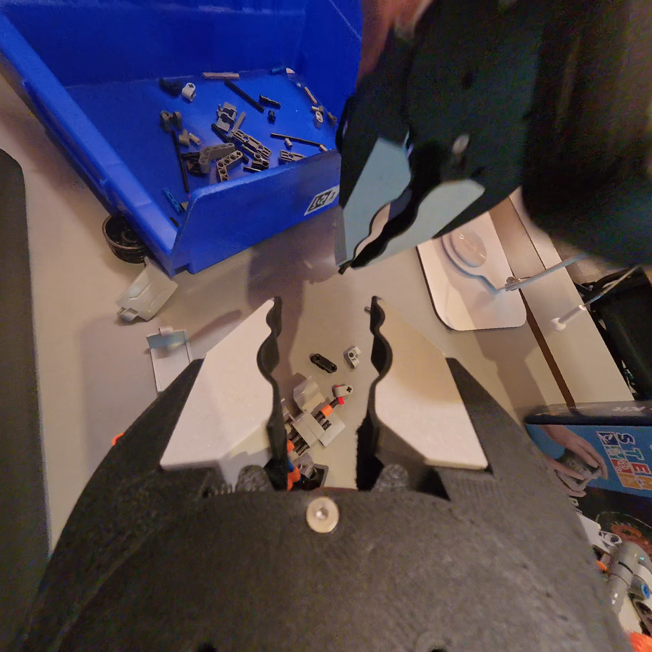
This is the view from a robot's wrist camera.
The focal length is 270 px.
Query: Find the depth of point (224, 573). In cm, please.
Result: 4.3cm
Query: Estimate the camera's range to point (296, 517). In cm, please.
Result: 4.9cm
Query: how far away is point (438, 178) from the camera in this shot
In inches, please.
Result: 5.4in
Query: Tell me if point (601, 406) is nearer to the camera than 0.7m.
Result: Yes
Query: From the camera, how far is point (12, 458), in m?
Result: 0.138m
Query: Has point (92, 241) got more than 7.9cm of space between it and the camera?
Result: Yes
